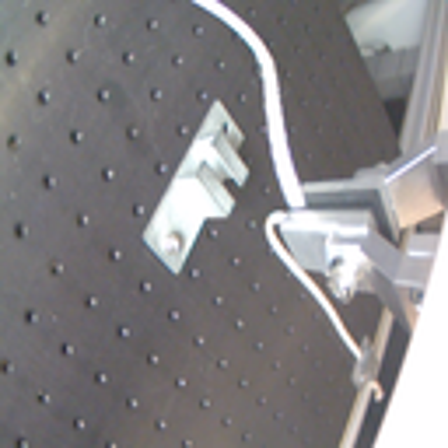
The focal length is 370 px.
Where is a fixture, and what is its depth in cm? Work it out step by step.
Location: (201, 187)
Opposite edges: (176, 177), (232, 206)
Apparent size = sqrt((232 - 176)**2 + (206 - 177)**2) = 63 px
True size ~ 3.7 cm
Depth = focal length * true size / apparent size = 370 * 3.7 / 63 = 21.7 cm
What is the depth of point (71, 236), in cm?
19.1
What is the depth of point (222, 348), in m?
0.25
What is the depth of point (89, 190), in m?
0.20
